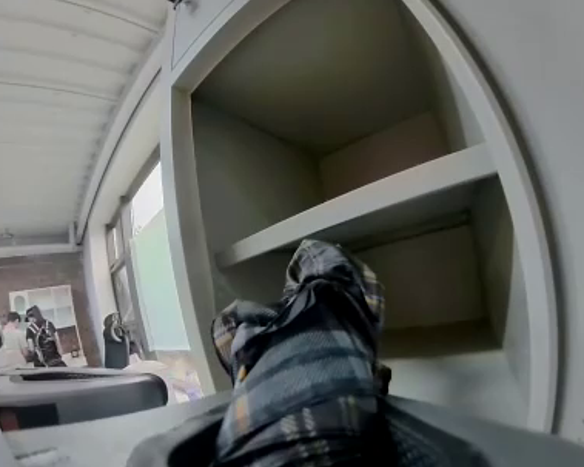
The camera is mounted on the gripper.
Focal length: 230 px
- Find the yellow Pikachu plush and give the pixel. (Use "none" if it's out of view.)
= none
